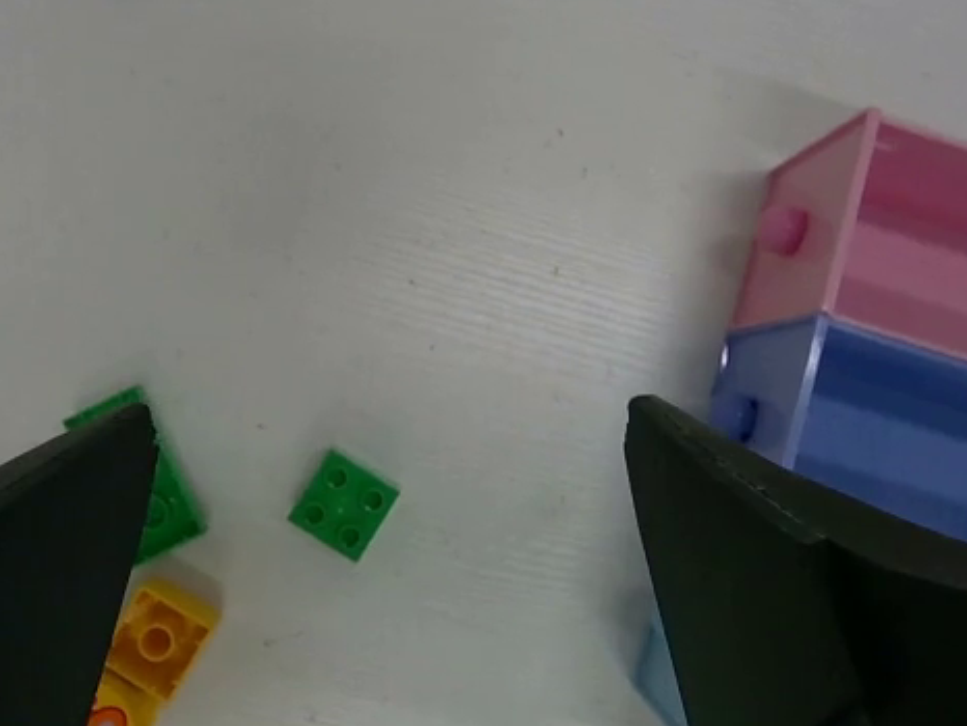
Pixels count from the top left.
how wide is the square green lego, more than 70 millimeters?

No.

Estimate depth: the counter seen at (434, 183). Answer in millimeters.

343 millimeters.

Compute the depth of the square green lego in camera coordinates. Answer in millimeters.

315 millimeters.

